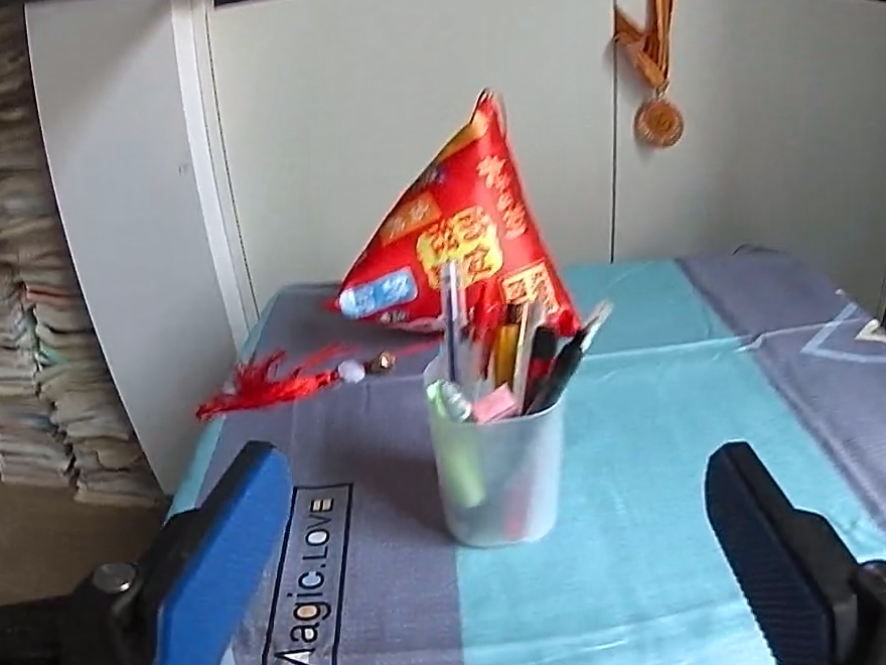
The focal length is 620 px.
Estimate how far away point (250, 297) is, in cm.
84.2
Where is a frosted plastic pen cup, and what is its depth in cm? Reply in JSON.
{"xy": [499, 471], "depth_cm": 30.0}
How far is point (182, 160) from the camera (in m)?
0.683
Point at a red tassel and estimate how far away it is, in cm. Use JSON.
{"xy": [253, 389], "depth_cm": 45.4}
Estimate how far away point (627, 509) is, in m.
0.347
